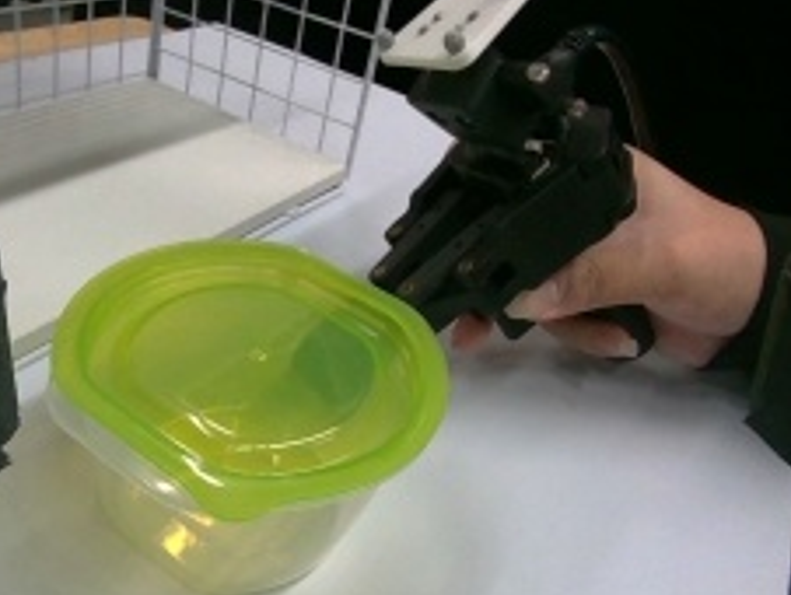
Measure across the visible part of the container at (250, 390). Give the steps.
Physical size ~ 10.0 cm
Edge pixels: (113, 519), (342, 273)
Size in pixels = sqrt((342 - 113)**2 + (519 - 273)**2) = 336 px
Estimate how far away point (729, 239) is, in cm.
28.0
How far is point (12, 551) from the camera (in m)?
0.209
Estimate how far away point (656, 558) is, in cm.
25.1
